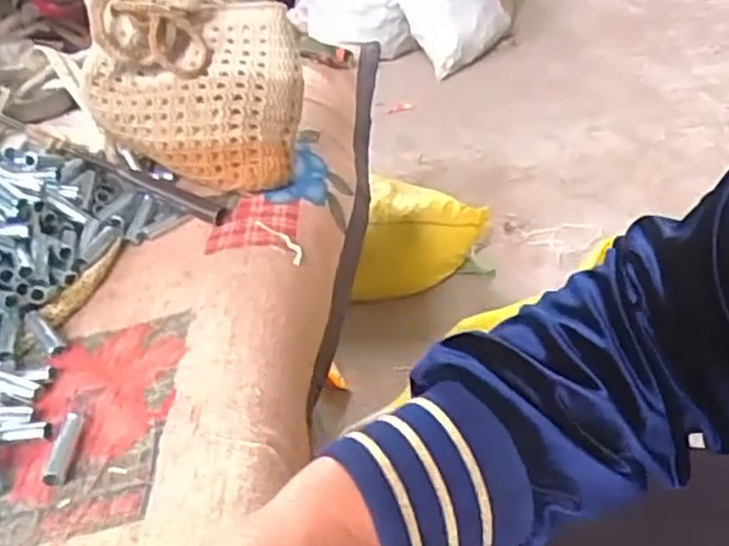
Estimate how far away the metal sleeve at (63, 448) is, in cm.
41.2
